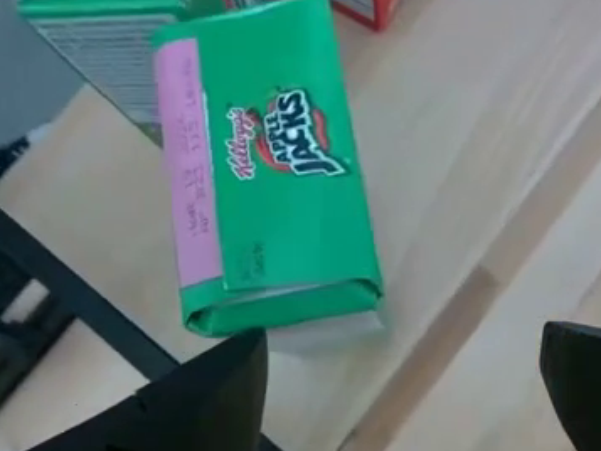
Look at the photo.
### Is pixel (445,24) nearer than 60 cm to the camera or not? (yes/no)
yes

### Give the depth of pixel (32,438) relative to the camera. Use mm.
roughly 384 mm

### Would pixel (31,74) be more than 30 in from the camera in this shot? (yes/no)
yes

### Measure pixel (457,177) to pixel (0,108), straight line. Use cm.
roughly 148.9 cm

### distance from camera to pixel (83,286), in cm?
roughly 21.3 cm

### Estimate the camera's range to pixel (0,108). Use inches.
roughly 57.1 in

